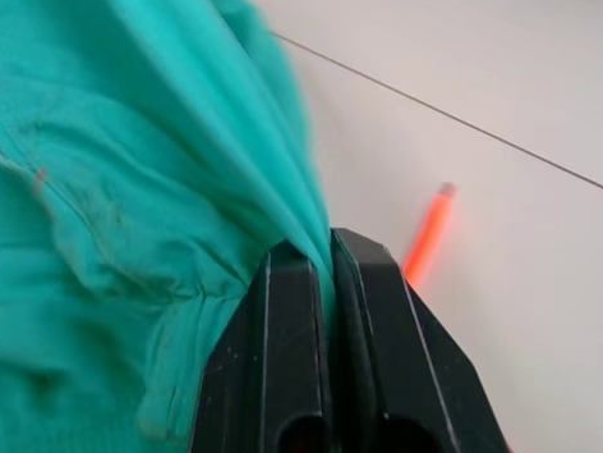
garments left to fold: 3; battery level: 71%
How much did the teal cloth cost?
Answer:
I can't tell from the image.
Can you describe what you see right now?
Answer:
My black gripper fingers are pinching a piece of teal cloth over a pale surface, with a blurry orange stick-like object lying nearby.
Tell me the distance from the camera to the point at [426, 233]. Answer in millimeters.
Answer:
approximately 201 millimetres
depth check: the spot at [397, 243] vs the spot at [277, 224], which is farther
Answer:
the spot at [397, 243]
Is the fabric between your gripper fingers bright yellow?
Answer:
No, the fabric there is teal green.
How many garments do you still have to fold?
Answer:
3 garments.
